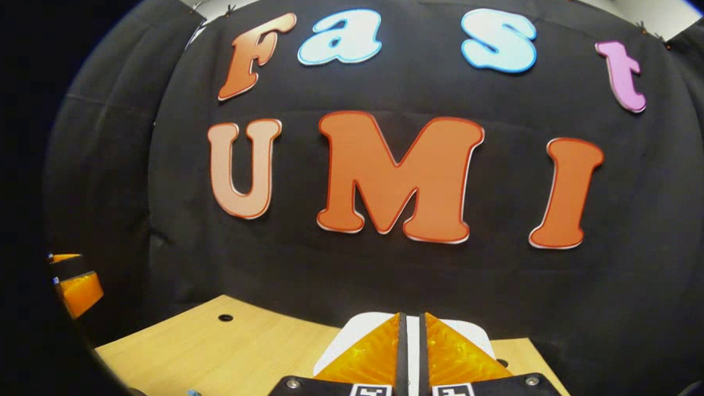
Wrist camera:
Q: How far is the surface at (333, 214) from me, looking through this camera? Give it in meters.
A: The depth is 0.557 meters.
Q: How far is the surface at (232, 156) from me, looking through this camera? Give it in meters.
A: The depth is 0.636 meters.
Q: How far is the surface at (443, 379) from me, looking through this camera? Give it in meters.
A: The depth is 0.065 meters.
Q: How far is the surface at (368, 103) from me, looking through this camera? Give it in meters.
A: The depth is 0.503 meters.
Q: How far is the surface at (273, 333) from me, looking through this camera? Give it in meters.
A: The depth is 0.627 meters.
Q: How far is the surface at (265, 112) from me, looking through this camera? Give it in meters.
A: The depth is 0.575 meters.
